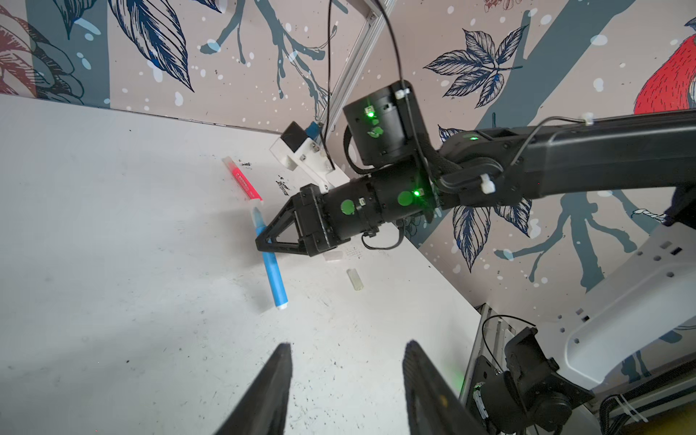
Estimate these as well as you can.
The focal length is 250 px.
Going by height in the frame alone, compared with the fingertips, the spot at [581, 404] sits lower.
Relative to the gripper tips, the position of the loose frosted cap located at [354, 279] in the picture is higher.
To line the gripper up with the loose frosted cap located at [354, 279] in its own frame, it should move 1.9 centimeters to the right and 21.5 centimeters down.
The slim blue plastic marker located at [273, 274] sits 23.2 centimeters from the gripper's fingertips.
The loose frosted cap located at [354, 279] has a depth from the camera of 44.6 centimeters.
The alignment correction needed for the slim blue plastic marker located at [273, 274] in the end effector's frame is 8.9 centimeters to the left and 11.5 centimeters down.
